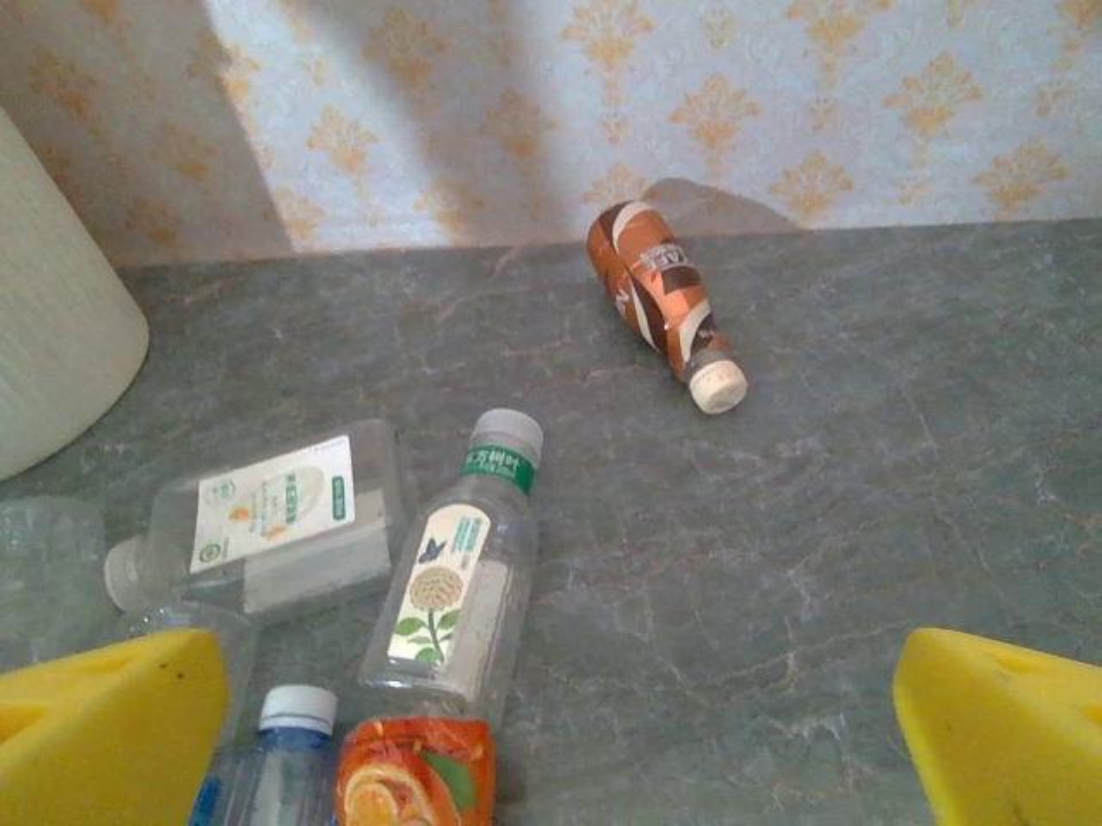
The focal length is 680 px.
**depth from camera for the colourful label at <457, 529>
Measure in inches.**
approximately 12.6 inches

**will need to grip the bottle at <445, 637>, how wide is it
Measure in inches.**
approximately 2.5 inches

**How far from the camera would you say the bottle at <445, 637> is in inches?**
approximately 11.3 inches

